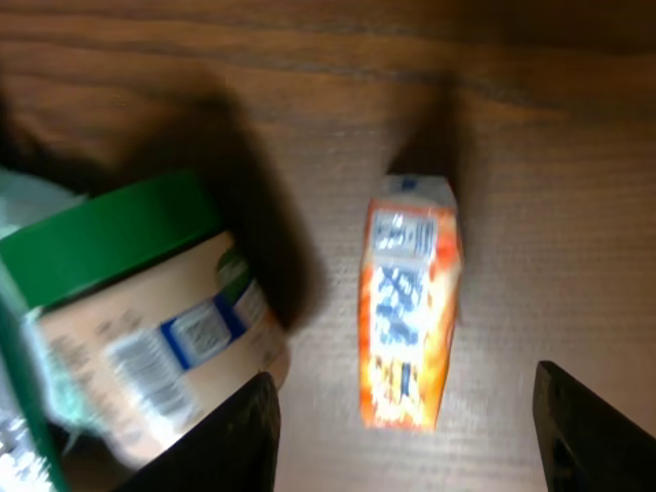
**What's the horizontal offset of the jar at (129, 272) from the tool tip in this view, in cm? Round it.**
It's 8 cm left.

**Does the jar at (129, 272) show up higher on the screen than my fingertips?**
Yes.

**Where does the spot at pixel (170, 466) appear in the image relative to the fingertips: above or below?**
The spot at pixel (170, 466) appears below the fingertips in the image.

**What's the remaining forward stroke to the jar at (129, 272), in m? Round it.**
Around 0.04 m forward.

